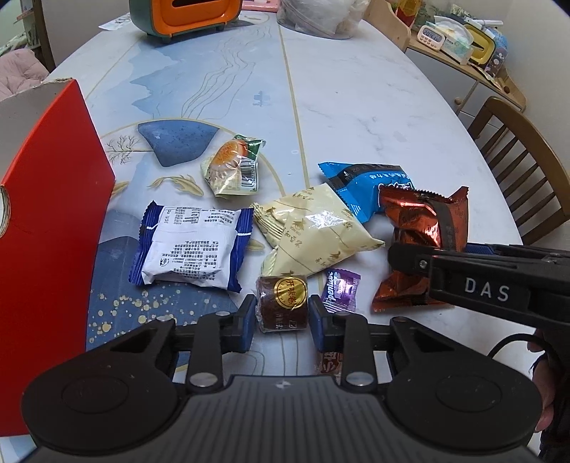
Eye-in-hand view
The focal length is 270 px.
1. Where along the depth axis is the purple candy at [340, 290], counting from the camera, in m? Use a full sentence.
The distance between the lens and the purple candy at [340, 290] is 0.177m.
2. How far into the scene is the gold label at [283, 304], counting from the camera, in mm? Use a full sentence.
In this image, the depth of the gold label at [283, 304] is roughly 146mm.
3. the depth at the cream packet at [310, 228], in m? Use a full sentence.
The cream packet at [310, 228] has a depth from the camera of 0.168m.
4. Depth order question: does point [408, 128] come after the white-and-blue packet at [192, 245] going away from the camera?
Yes
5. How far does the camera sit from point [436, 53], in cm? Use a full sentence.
Point [436, 53] has a depth from the camera of 51.9cm.
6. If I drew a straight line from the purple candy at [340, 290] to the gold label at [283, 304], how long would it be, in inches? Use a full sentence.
The real-world distance between the purple candy at [340, 290] and the gold label at [283, 304] is approximately 2.0in.
